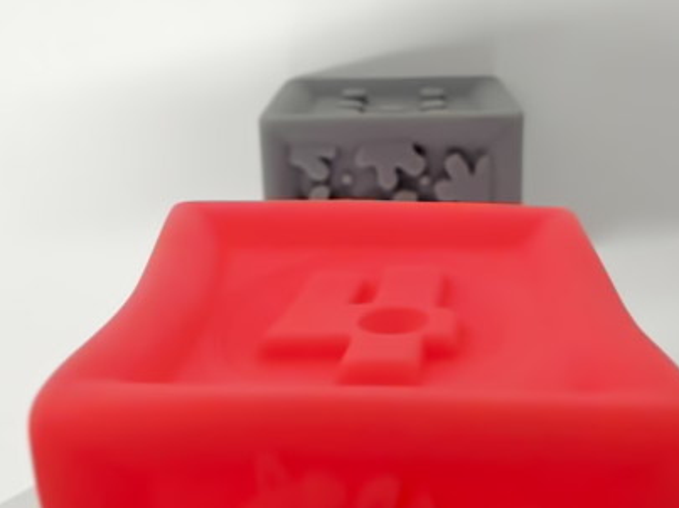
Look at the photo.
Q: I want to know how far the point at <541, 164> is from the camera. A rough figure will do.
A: about 226 mm
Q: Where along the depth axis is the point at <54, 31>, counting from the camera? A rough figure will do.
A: about 223 mm
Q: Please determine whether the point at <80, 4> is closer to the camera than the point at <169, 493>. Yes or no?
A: no
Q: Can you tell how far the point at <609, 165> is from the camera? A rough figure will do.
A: about 225 mm
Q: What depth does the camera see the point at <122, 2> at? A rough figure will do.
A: about 219 mm
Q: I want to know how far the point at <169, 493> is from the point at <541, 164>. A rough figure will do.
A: about 172 mm
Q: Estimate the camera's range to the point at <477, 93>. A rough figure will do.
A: about 213 mm
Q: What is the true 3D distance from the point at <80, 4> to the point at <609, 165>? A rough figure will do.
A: about 144 mm
